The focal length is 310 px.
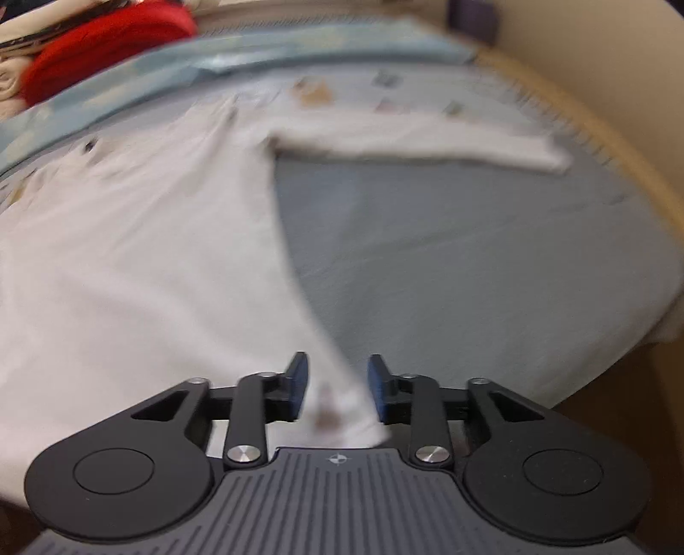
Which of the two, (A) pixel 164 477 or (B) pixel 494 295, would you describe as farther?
(B) pixel 494 295

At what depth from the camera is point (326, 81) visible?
0.551 meters

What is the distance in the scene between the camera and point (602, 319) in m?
0.246

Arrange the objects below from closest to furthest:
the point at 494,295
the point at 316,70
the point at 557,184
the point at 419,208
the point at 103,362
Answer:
1. the point at 103,362
2. the point at 494,295
3. the point at 419,208
4. the point at 557,184
5. the point at 316,70

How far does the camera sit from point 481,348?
0.757 ft

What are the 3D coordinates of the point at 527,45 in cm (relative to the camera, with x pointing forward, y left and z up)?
(82.9, -75.2, 95.6)

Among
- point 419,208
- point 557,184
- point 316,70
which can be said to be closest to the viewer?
point 419,208

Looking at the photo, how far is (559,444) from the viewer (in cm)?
5.1

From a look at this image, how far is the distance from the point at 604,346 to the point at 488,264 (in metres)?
0.153

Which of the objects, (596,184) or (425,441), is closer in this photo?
(425,441)

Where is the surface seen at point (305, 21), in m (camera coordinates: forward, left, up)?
(1.029, 0.140, 1.139)

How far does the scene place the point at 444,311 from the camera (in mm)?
251

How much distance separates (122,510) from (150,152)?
0.512 meters

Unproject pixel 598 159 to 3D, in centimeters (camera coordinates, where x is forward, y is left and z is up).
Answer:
(45.7, -53.6, 25.9)

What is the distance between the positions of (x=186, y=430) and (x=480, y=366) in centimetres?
21.6

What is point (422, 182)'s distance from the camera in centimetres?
35.2

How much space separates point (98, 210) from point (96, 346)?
7.92 inches

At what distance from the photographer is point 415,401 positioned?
81mm

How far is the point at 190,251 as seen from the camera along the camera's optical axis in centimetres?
28.0

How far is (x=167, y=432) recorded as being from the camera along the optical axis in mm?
59

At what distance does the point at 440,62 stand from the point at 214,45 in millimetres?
631

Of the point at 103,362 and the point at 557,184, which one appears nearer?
the point at 103,362

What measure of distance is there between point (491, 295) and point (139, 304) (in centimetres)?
31.0
